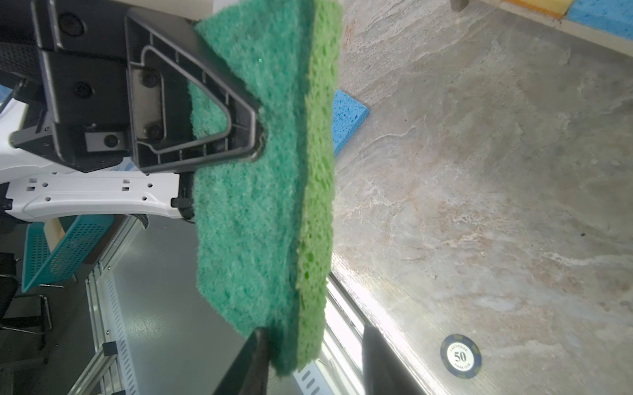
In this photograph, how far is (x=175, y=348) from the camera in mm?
537

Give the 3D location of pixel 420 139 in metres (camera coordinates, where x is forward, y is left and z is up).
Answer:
(0.383, -0.146, 0.077)

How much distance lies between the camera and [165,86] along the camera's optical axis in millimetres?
112

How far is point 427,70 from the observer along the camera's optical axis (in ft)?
1.305

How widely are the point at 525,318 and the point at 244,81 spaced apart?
348mm

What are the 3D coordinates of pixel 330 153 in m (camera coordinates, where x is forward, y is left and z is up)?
(0.084, -0.004, 0.013)

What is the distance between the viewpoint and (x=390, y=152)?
0.402m

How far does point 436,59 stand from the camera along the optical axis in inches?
15.51

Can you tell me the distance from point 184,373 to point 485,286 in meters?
0.517

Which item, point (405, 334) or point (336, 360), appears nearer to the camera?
point (405, 334)

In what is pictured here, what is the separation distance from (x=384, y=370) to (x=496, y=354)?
303 millimetres

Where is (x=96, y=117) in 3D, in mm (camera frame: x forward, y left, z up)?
(108, 88, 30)

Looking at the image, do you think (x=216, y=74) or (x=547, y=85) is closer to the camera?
(x=216, y=74)

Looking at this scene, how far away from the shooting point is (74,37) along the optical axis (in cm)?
9.3

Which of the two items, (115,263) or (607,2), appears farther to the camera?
(115,263)

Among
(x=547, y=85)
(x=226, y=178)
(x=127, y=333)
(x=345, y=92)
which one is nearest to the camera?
(x=226, y=178)

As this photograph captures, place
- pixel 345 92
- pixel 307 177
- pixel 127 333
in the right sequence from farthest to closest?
pixel 127 333, pixel 345 92, pixel 307 177

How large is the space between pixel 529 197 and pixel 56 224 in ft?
3.784

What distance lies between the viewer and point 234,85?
8.4 cm

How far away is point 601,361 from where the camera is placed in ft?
0.839

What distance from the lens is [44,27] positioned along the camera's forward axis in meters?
0.090

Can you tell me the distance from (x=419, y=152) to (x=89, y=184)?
1.468 ft

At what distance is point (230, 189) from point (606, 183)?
36.8cm
